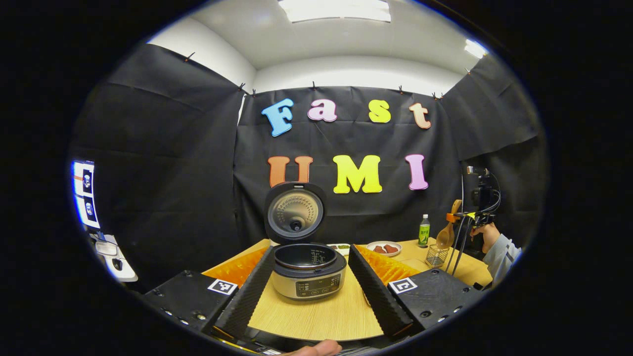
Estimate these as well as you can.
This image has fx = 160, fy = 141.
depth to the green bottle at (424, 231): 61 cm.
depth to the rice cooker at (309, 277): 31 cm.
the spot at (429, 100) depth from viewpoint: 96 cm.
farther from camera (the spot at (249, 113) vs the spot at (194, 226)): The spot at (249, 113).
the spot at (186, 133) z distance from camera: 64 cm.
